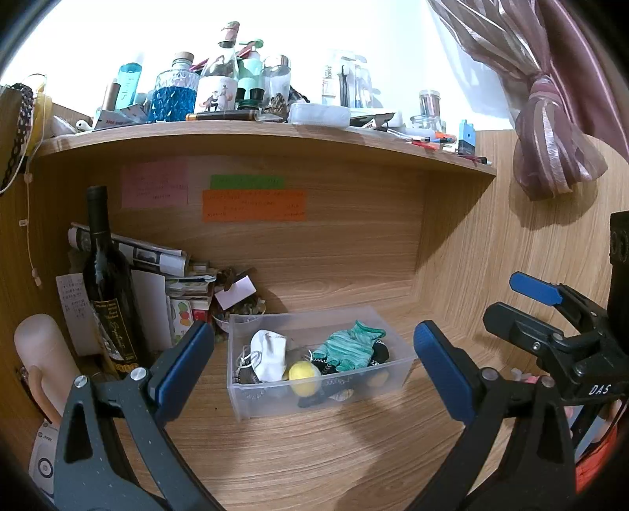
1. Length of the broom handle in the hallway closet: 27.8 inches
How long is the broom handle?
27.8 inches
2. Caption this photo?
A gripper reaches toward a cluttered wooden corner with a shelf of bottles above a clear plastic bin.
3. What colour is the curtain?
Purplish pink
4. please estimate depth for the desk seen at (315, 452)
I'd estimate 21.5 centimetres.
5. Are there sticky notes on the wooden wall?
Yes, there are sticky notes stuck under the shelf.
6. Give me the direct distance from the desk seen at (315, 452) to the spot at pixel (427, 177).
Straight line: 62.0 centimetres.
